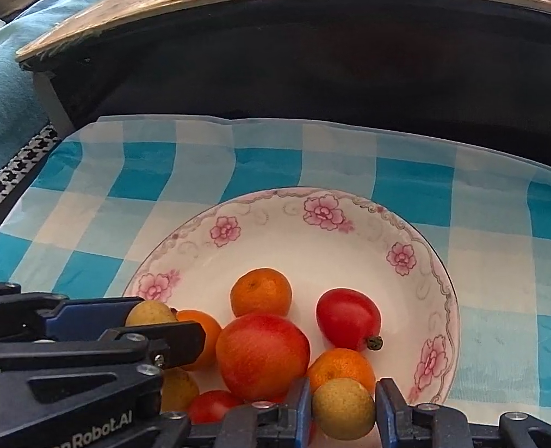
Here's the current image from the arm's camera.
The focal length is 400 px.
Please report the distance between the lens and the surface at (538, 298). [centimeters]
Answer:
Roughly 19.6 cm from the viewpoint.
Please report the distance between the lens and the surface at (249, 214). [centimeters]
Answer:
Roughly 25.6 cm from the viewpoint.
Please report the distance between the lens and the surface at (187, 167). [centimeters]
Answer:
Roughly 33.5 cm from the viewpoint.
